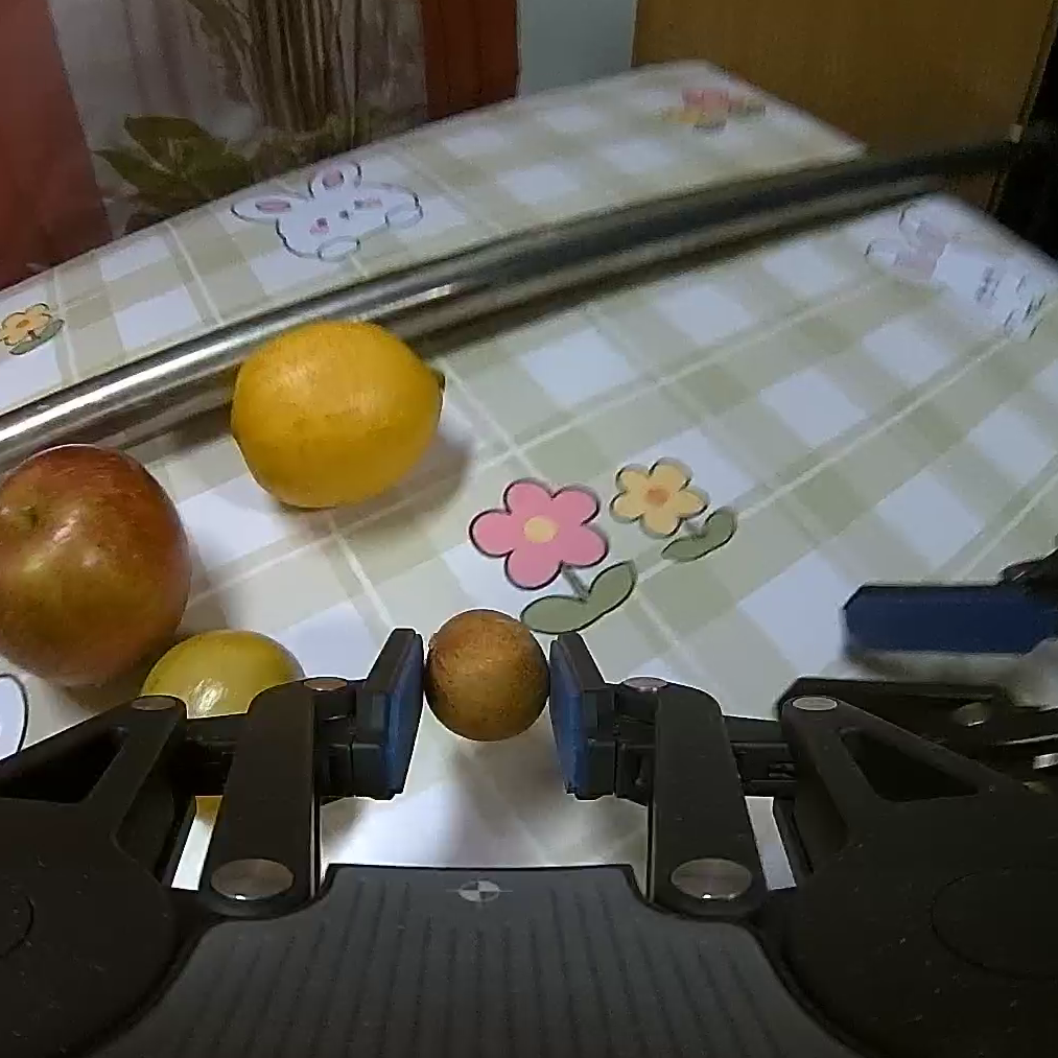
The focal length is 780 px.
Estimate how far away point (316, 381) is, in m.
0.214
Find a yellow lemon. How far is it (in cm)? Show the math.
Pixel: (336, 405)
Edge pixels: (232, 414), (439, 414)
Apparent size = 439 - 232 = 207 px
Real size: about 6.1 cm
Distance from the camera = focal length * real size / apparent size = 780 * 6.1 / 207 = 23.0 cm
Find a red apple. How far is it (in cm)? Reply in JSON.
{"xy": [75, 561], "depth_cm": 17.1}
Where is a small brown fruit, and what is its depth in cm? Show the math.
Pixel: (487, 674)
Edge pixels: (486, 610), (486, 739)
Apparent size = 739 - 610 = 129 px
Real size: about 2.5 cm
Distance from the camera = focal length * real size / apparent size = 780 * 2.5 / 129 = 15.1 cm
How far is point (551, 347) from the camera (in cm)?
29.4
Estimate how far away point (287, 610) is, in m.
0.222
